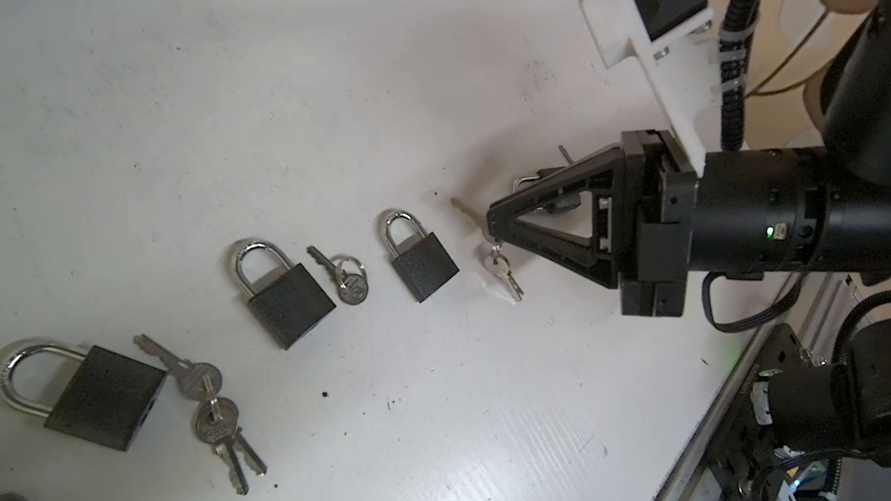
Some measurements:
object width the bigger padlock near (x=292, y=302) - 3.1 cm.
approx. length of the bigger padlock near (x=292, y=302) - 5.4 cm.
depth to the thin silver key near (x=499, y=263) - 30.6 cm.
